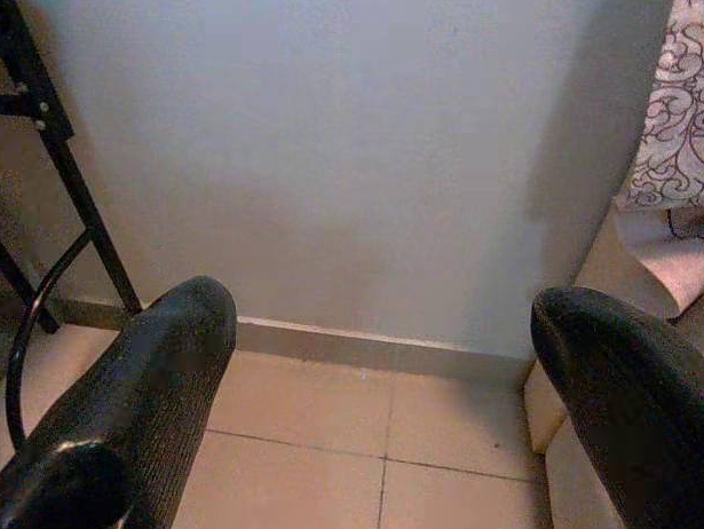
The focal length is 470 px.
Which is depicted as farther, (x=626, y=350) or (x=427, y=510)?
(x=427, y=510)

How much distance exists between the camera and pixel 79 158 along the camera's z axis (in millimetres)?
658

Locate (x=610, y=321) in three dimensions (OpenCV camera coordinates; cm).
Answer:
(4.4, 1.0, 7.8)

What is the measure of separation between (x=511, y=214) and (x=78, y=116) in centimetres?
58.1

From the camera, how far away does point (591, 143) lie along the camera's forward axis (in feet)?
1.699

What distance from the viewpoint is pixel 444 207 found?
613 mm

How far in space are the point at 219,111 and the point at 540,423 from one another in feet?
2.211

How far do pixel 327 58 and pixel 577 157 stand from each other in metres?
0.305

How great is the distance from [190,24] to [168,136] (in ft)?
0.510

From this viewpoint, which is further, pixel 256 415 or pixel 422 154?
pixel 256 415

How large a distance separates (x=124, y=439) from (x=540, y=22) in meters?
0.513

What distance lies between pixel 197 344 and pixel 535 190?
562 mm

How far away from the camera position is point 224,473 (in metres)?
0.760

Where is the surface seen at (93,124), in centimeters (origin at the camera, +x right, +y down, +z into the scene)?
(-34.4, -18.6, 61.1)

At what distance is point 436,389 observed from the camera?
32.70 inches

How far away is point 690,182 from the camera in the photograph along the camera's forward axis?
1.094ft

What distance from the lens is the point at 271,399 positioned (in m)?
0.841

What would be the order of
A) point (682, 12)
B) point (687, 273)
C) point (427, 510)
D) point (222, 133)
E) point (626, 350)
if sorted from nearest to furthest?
point (626, 350), point (682, 12), point (687, 273), point (222, 133), point (427, 510)

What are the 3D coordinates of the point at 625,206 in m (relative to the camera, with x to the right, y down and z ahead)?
(0.230, -0.049, 0.387)

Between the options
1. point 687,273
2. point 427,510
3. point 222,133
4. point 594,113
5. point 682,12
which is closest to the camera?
point 682,12

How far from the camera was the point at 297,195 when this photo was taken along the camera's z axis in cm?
64.1

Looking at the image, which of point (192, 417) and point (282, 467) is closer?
point (192, 417)

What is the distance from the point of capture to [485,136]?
0.536 m
